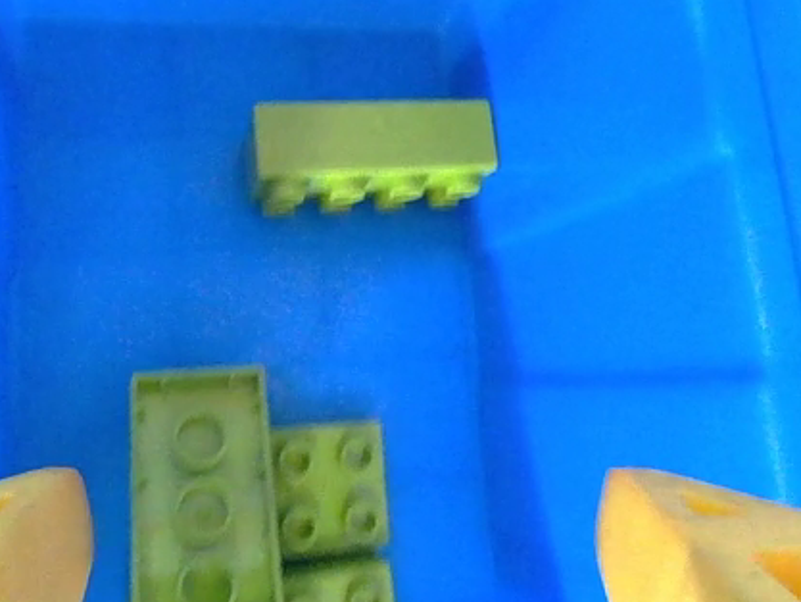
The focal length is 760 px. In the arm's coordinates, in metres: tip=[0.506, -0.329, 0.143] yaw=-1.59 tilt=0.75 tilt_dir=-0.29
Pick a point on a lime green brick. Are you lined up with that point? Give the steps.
Lime green brick: at (204, 560)
Spot straight below the gripper: (250, 473)
Gap right in the image ≈ -0.011 m
Gap up in the image ≈ -0.017 m
Image right, in the arm's axes = (cos(yaw), sin(yaw)) = (cos(-1.59), sin(-1.59)) = (-0.019, -1.000)
Image up, in the arm's axes = (-sin(yaw), cos(yaw)) = (1.000, -0.019)
Move = gap right × image right + gap up × image up = -0.011 × (-0.019, -1.000) + (-0.017) × (1.000, -0.019) = (-0.017, 0.011) m
Goal = tip + move = (0.506, -0.329) + (-0.017, 0.011) = (0.489, -0.318) m
Length of the move = √((-0.017)² + 0.011²) = 0.02025 m
Lined up (within 0.02 m)? 0.02025 ≥ 0.02, so no
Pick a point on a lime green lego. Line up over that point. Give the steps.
Lime green lego: at (340, 154)
Spot straight below the gripper: (250, 473)
Gap right in the image ≈ 0.021 m
Gap up in the image ≈ 0.077 m
Image right, in the arm's axes = (cos(yaw), sin(yaw)) = (cos(-1.59), sin(-1.59)) = (-0.019, -1.000)
Image up, in the arm's axes = (-sin(yaw), cos(yaw)) = (1.000, -0.019)
Move = gap right × image right + gap up × image up = 0.021 × (-0.019, -1.000) + 0.077 × (1.000, -0.019) = (0.077, -0.022) m
Goal = tip + move = (0.506, -0.329) + (0.077, -0.022) = (0.583, -0.351) m
Length of the move = √(0.077² + (-0.022)²) = 0.080 m
Already lined up (within 0.02 m)? 0.080 ≥ 0.02, so no
